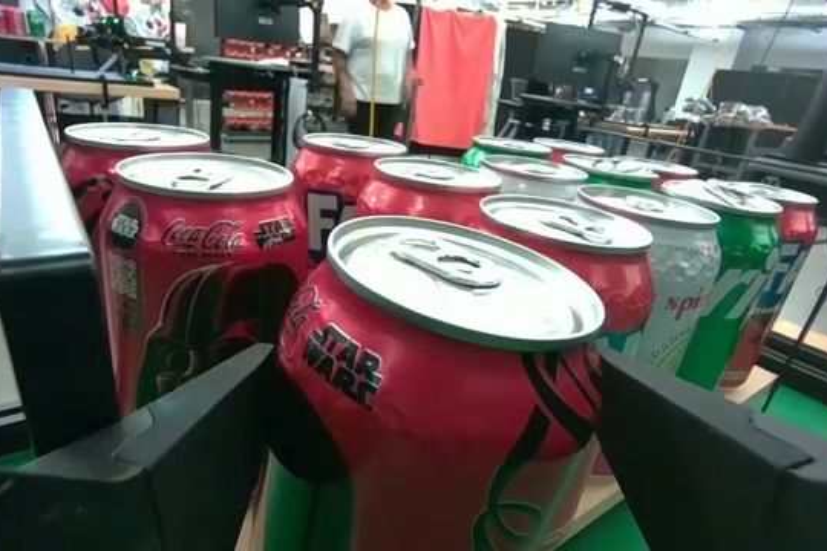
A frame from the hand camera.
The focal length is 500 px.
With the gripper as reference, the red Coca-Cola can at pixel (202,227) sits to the left.
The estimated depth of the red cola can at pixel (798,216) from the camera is 258 millimeters.
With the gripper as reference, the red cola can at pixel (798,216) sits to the right.
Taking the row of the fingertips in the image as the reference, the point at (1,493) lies below it.
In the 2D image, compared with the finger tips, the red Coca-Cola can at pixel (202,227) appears higher.
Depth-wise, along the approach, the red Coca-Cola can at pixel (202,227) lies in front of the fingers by 35 millimeters.
